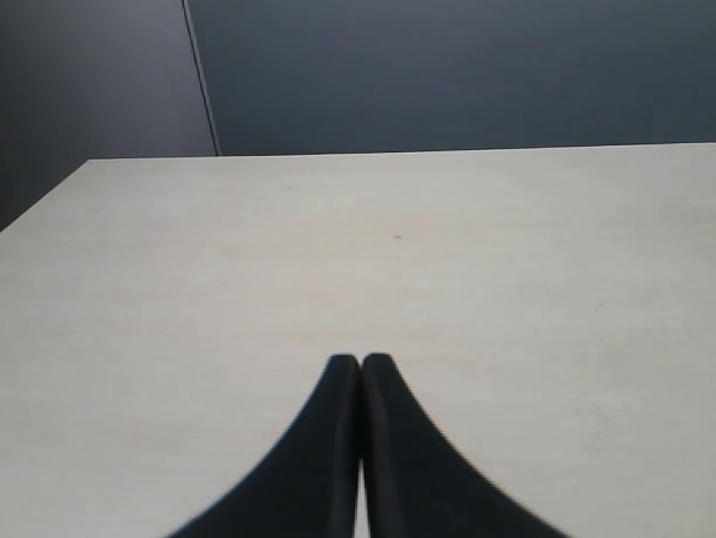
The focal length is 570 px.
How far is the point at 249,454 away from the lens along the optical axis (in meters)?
0.34

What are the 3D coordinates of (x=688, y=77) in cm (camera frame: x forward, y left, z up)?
(87.8, -50.5, 29.3)

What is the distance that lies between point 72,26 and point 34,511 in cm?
83.4

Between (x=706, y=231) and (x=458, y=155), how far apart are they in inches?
10.91

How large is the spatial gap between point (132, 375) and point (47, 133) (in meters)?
0.78

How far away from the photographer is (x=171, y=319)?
1.490 feet

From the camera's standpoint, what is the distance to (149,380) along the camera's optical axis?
0.40m

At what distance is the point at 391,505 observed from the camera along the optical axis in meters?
0.07

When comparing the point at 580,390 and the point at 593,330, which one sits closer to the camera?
the point at 580,390

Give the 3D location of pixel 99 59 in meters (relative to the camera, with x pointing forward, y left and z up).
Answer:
(0.934, 0.425, 0.344)

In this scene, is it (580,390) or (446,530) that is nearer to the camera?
(446,530)

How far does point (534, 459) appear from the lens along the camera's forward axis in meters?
0.33

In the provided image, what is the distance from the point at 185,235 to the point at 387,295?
8.88 inches

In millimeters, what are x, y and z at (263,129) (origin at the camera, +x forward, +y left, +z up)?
(969, 161, 238)

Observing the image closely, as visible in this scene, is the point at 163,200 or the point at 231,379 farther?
the point at 163,200

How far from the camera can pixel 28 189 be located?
106.9 centimetres

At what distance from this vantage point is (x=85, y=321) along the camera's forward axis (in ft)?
1.50

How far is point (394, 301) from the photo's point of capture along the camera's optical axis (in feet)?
1.50

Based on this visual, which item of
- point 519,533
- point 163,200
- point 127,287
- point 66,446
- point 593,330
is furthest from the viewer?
point 163,200

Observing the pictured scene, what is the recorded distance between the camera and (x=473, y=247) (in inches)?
20.43

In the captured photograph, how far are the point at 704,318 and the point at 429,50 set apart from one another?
1.986 feet

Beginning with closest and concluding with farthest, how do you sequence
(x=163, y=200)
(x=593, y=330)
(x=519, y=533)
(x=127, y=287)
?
(x=519, y=533) < (x=593, y=330) < (x=127, y=287) < (x=163, y=200)

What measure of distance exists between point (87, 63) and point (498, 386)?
0.88 meters
